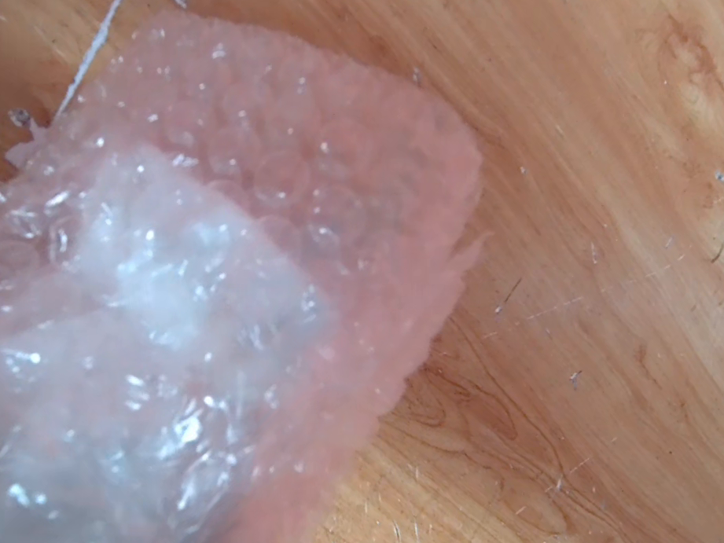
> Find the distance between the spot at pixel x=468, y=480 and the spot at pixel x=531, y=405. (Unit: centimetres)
4.0 cm.
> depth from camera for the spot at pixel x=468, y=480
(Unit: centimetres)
21.5 cm.
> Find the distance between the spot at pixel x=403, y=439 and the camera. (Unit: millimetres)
198 mm.
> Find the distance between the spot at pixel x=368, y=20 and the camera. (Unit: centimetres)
18.4 cm.
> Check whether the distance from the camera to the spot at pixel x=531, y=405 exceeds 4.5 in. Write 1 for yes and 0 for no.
1
